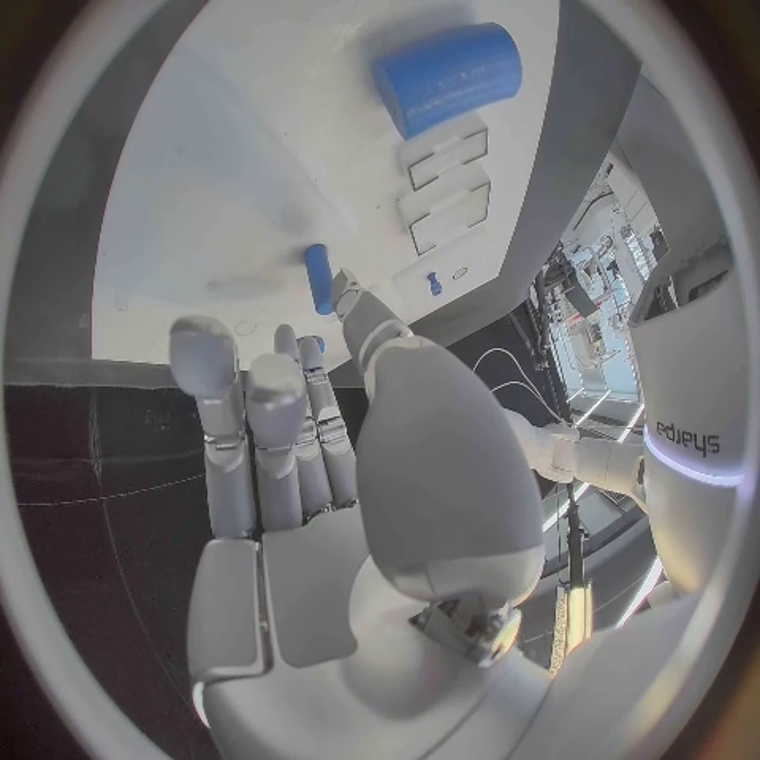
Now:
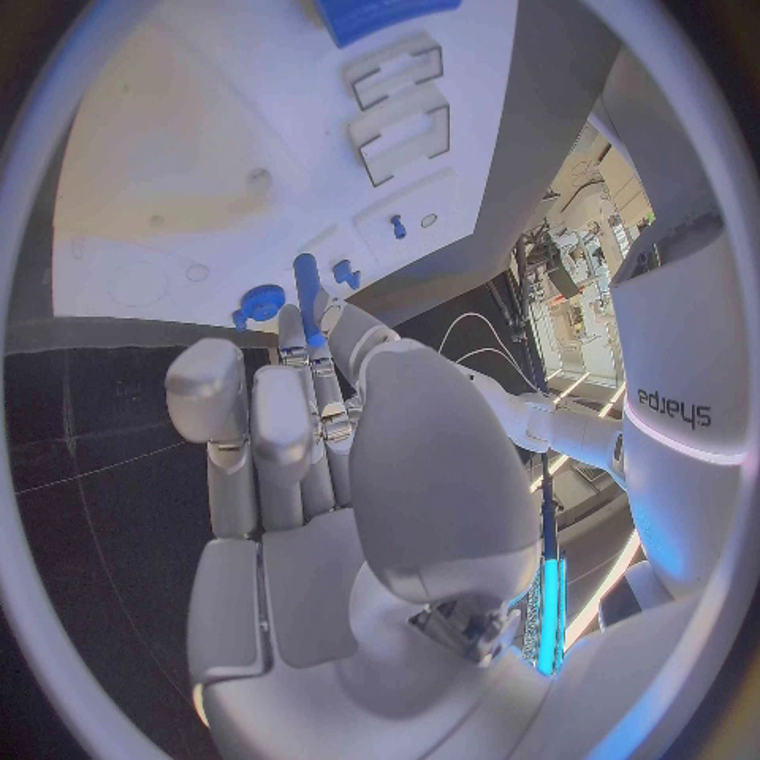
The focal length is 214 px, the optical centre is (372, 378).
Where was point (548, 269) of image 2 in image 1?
[565, 289]
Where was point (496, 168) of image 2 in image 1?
[522, 220]
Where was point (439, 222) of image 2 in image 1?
[469, 273]
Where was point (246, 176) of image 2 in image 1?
[300, 246]
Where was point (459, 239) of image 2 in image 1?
[485, 283]
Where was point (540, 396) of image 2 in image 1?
[564, 426]
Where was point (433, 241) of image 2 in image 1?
[461, 288]
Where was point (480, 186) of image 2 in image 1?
[507, 237]
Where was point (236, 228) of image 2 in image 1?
[286, 290]
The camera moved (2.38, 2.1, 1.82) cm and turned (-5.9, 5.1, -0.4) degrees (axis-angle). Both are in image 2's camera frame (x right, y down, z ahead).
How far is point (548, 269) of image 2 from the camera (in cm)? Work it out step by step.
In image 1: (565, 289)
Lens distortion: too large to triangulate
Depth ≈ 200.8 cm
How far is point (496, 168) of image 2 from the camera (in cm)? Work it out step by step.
In image 1: (522, 220)
Lens distortion: too large to triangulate
Depth ≈ 17.5 cm
